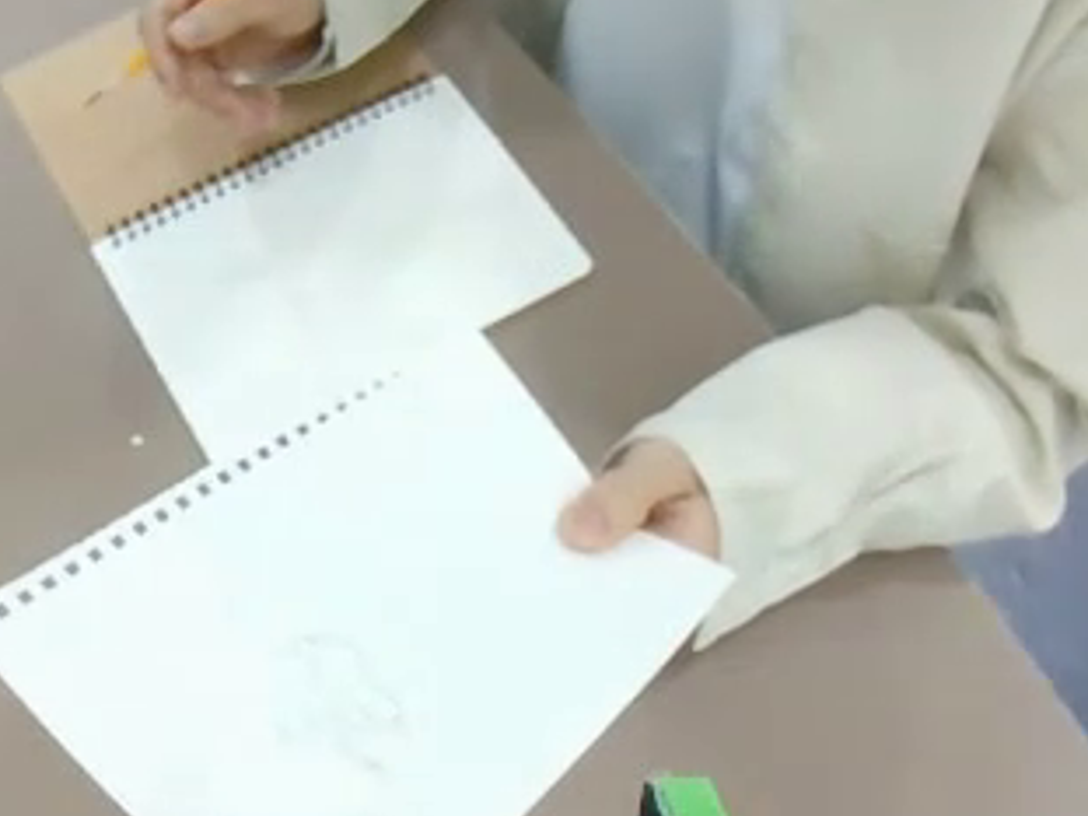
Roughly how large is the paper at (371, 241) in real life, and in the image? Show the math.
True span: about 20.6 cm
Edges: (152, 353), (517, 168)
Span in pixels = sqrt((517 - 152)^2 + (353 - 168)^2) = 409 px
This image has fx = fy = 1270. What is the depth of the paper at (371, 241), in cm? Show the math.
Depth = focal length * true span / span in pixels = 1270 * 20.6 / 409 = 64.0 cm
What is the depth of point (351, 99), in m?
0.647
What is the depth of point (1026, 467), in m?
0.519
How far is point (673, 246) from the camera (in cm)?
61.2
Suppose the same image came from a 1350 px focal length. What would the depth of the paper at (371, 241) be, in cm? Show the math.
Depth = focal length * true span / span in pixels = 1350 * 20.6 / 409 = 68.0 cm
